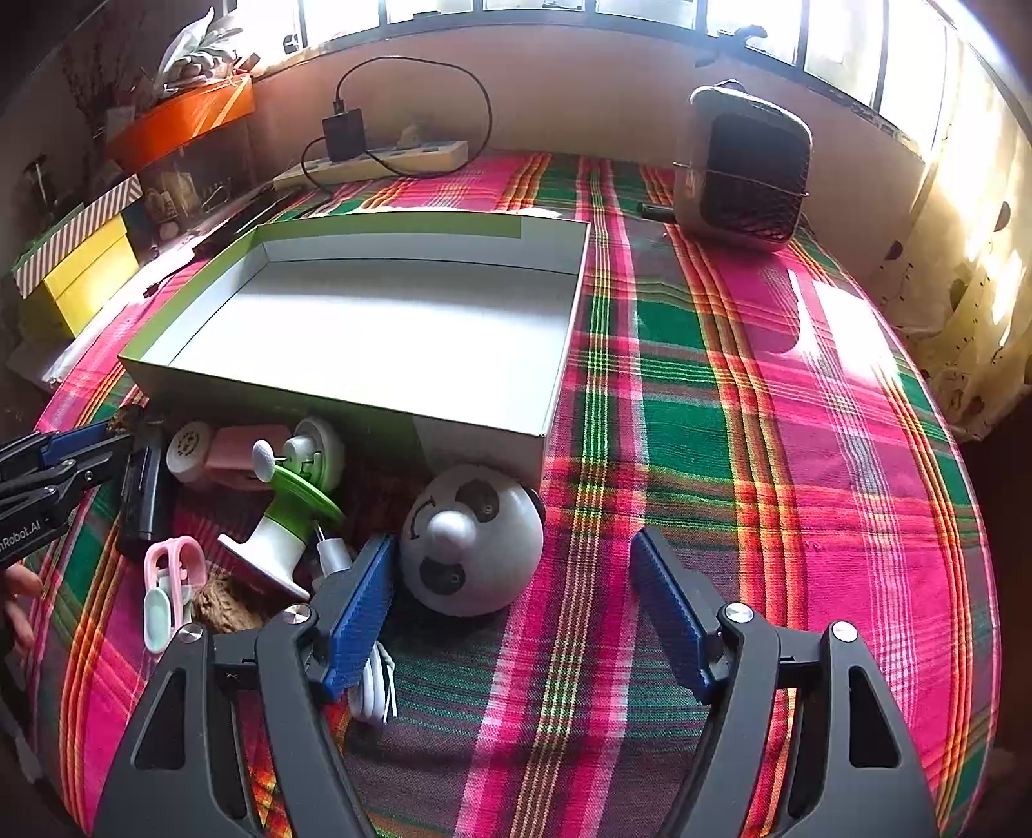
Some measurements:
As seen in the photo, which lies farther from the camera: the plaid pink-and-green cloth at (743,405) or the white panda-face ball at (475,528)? It would be the plaid pink-and-green cloth.
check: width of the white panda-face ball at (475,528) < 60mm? Yes.
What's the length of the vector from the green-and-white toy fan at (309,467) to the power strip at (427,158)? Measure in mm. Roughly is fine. Around 401mm, point to point.
